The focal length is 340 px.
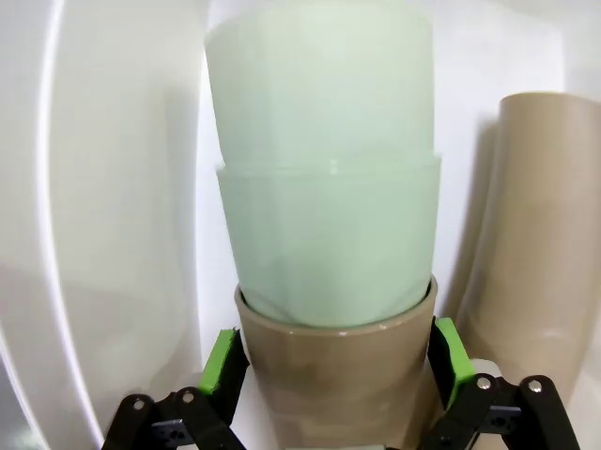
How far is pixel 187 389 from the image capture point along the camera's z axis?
0.096 m

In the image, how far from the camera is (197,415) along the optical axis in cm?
8.5

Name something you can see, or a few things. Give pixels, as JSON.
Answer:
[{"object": "tan cup", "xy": [329, 375]}]

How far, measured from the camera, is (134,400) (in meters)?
0.089

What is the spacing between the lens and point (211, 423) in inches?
3.25

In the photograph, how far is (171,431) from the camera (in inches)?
3.43

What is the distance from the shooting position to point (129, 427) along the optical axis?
0.077m

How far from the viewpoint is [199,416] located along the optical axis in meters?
0.085

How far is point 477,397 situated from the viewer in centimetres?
8.1
